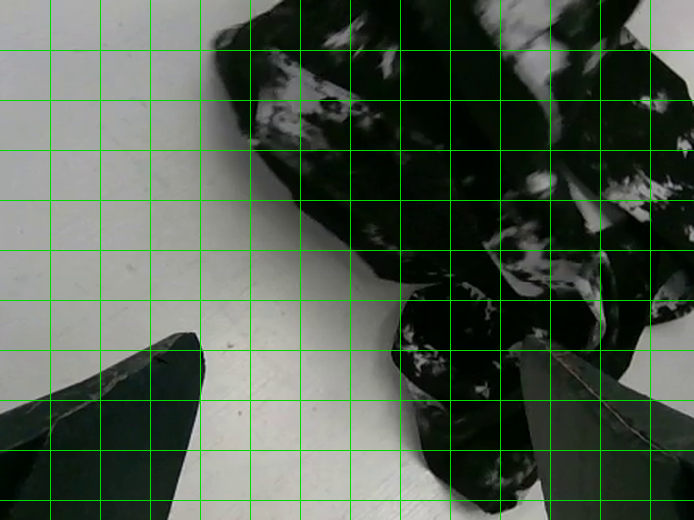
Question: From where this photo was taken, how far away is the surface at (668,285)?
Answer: 45.6 centimeters

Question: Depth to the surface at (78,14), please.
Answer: 45.2 centimeters

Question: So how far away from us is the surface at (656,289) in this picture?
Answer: 45.2 centimeters

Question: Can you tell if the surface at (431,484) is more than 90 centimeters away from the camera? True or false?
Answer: false

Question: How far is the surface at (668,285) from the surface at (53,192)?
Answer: 43.9 centimeters

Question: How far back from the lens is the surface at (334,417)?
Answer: 39.9 centimeters

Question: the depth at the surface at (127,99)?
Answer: 43.9 centimeters

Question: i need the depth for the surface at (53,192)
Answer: 40.7 centimeters

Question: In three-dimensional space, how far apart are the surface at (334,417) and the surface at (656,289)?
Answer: 25.9 centimeters

